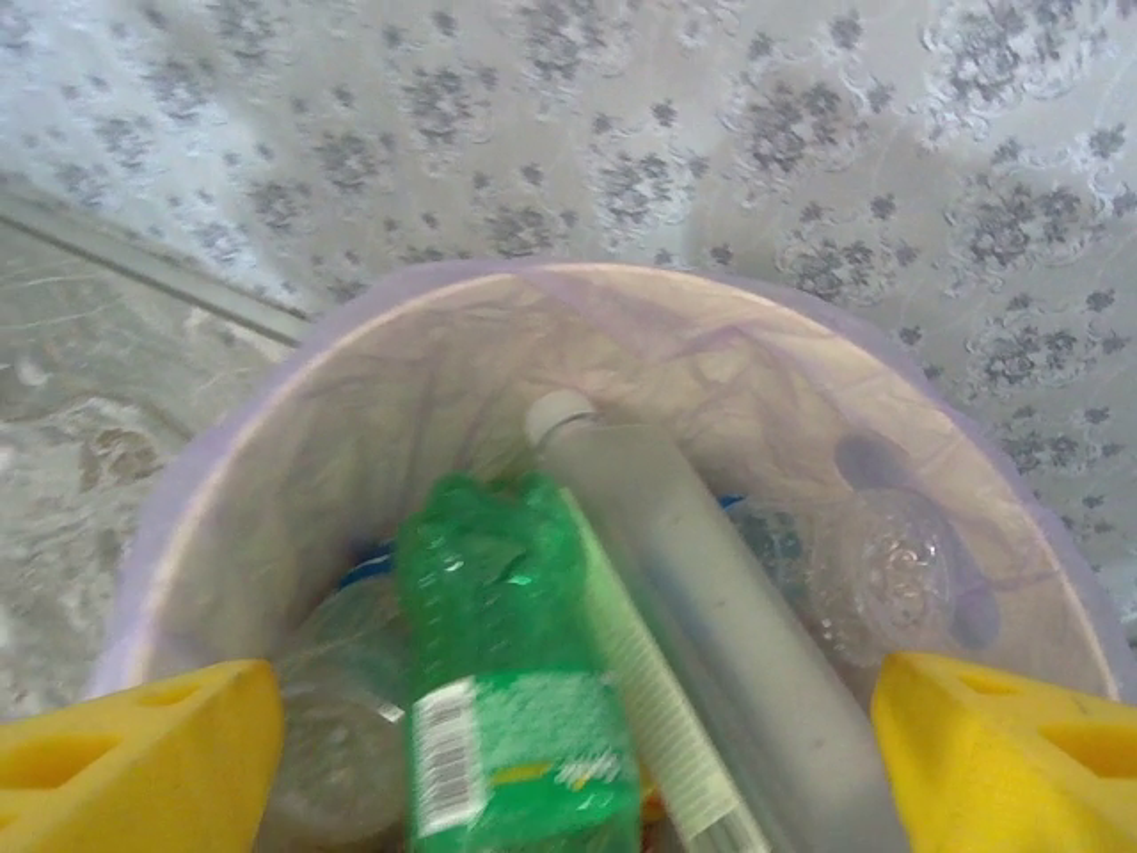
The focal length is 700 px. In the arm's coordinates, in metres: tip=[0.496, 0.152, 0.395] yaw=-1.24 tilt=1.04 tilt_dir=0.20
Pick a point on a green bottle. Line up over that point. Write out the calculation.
Green bottle: pixel (523, 763)
Spot straight below the gripper: (512, 760)
Error right in the picture: about 0.002 m
Error up in the picture: about -0.001 m
Picture right, in the arm's axes = (cos(yaw), sin(yaw)) = (cos(-1.24), sin(-1.24)) = (0.325, -0.946)
Picture up, in the arm's axes = (-sin(yaw), cos(yaw)) = (0.946, 0.325)
Move = error right * picture right + error up * picture up = 0.002 * (0.325, -0.946) + (-0.001) * (0.946, 0.325) = (0.000, -0.002) m
Target = tip + move = (0.496, 0.152) + (0.000, -0.002) = (0.496, 0.150) m
Distance to move = sqrt(0.000^2 + (-0.002)^2) = 0.002 m
Lined up before the move (within 0.02 m)? 0.002 < 0.02, so yes
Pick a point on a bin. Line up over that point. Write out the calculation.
Bin: pixel (795, 407)
Spot straight below the gripper: (512, 760)
Error right in the picture: about 0.105 m
Error up in the picture: about 0.126 m
Picture right, in the arm's axes = (cos(yaw), sin(yaw)) = (cos(-1.24), sin(-1.24)) = (0.325, -0.946)
Picture up, in the arm's axes = (-sin(yaw), cos(yaw)) = (0.946, 0.325)
Move = error right * picture right + error up * picture up = 0.105 * (0.325, -0.946) + 0.126 * (0.946, 0.325) = (0.153, -0.058) m
Target = tip + move = (0.496, 0.152) + (0.153, -0.058) = (0.649, 0.094) m
Distance to move = sqrt(0.153^2 + (-0.058)^2) = 0.164 m
Lined up before the move (within 0.02 m)? 0.164 >= 0.02, so no
